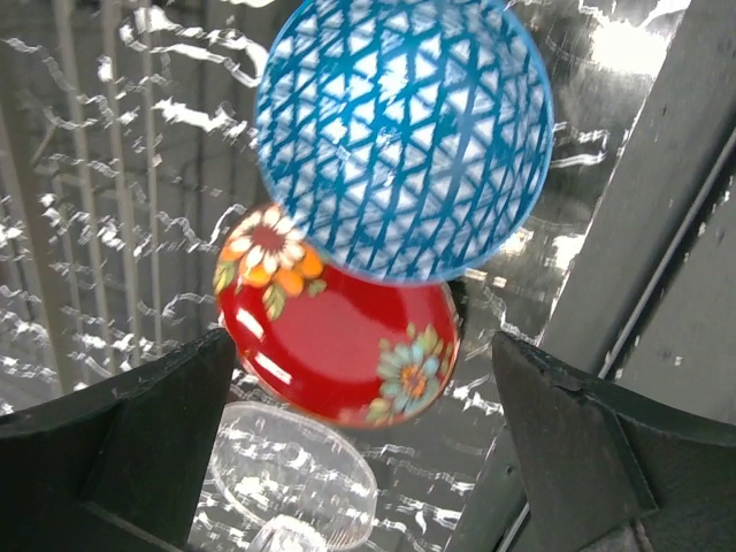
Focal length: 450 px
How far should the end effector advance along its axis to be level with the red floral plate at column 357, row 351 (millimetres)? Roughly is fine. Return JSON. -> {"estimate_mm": 70}
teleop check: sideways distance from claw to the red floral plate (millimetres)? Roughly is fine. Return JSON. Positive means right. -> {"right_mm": -7}
